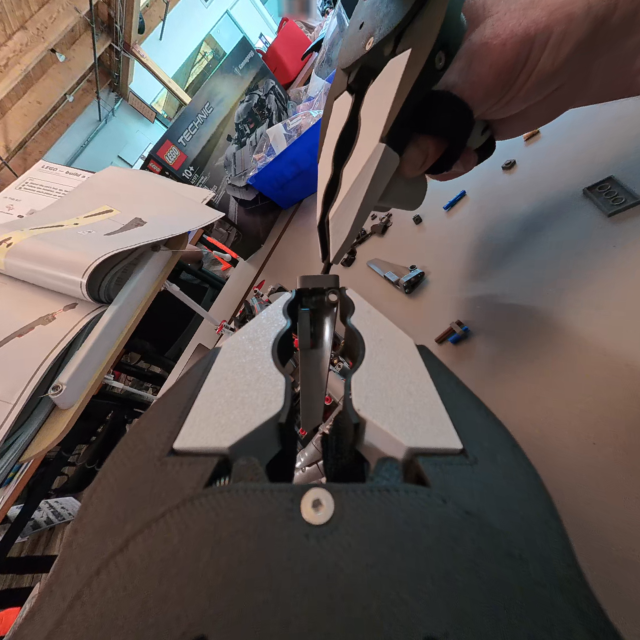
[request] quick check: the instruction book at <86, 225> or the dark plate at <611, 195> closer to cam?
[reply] The dark plate is closer.
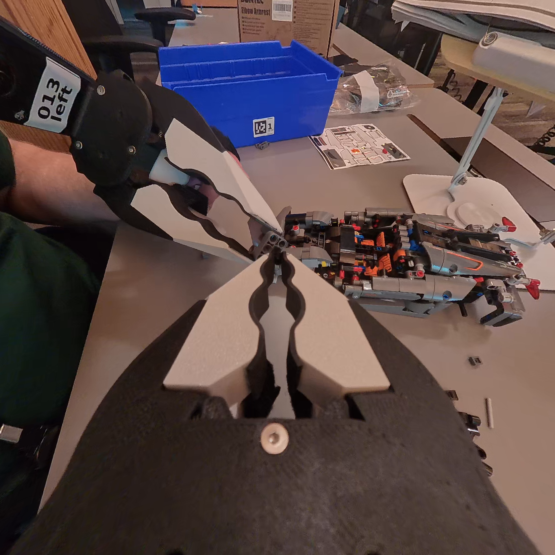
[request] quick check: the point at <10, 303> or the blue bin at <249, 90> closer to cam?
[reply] The point at <10, 303> is closer.
